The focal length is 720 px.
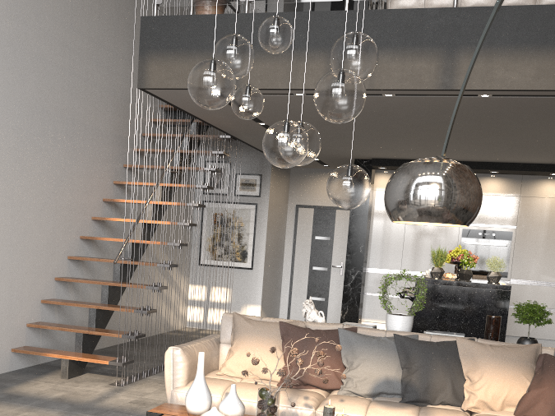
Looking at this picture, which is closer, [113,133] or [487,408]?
[487,408]

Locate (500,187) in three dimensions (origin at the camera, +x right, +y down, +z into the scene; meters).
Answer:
(3.03, -0.24, 10.21)

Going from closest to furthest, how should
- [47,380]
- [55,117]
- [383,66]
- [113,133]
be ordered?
[383,66], [47,380], [55,117], [113,133]

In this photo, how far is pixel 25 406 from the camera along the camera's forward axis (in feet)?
17.4

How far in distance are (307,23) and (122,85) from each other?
333 centimetres

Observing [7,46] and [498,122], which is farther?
[498,122]

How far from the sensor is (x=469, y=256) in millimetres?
7352

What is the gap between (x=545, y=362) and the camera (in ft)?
15.8

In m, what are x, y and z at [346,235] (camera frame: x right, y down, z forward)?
(1.11, 0.46, 11.74)

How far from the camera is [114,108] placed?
337 inches

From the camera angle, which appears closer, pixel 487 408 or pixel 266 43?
pixel 266 43

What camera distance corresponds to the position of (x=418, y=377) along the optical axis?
4848 mm

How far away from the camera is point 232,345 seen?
535 cm

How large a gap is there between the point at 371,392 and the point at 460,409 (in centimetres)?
60

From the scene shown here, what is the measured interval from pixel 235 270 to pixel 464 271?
14.5ft

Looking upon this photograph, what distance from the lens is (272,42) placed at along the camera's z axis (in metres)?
3.49

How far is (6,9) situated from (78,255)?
257 cm

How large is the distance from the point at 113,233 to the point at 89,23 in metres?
2.32

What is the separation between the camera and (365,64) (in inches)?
144

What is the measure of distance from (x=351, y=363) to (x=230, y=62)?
7.65ft

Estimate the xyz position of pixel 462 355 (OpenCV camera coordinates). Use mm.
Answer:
(1284, 1021, 4979)

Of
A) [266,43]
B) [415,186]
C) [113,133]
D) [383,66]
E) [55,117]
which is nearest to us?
[415,186]

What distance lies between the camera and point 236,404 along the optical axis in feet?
12.9
